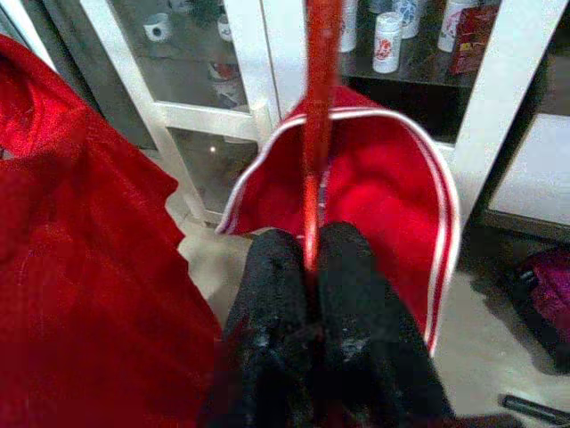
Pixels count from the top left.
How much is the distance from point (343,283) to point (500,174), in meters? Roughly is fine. 0.61 meters
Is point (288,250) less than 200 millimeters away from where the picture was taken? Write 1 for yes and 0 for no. 1
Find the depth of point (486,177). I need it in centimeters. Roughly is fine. 60 centimeters
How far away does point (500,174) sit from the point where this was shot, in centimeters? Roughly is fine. 58 centimeters
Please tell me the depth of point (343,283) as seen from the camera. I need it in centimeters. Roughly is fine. 7 centimeters
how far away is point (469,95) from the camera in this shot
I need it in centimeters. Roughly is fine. 50 centimeters
